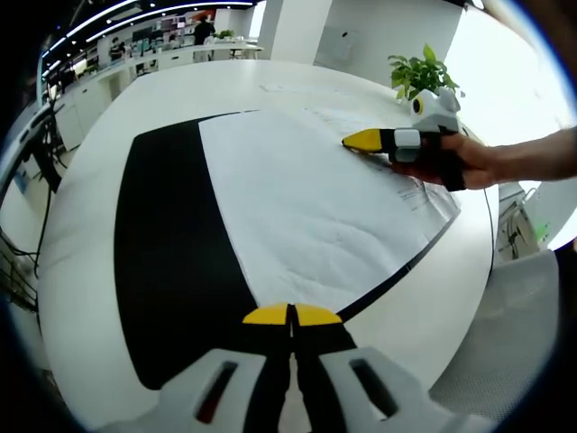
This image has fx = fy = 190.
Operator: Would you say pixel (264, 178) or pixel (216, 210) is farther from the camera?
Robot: Pixel (264, 178)
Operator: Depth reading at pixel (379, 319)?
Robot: Roughly 12.6 centimetres
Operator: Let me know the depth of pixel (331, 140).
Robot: Roughly 25.4 centimetres
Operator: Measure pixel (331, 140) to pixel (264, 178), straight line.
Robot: Roughly 12.9 centimetres
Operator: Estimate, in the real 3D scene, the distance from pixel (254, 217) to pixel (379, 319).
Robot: Roughly 13.6 centimetres
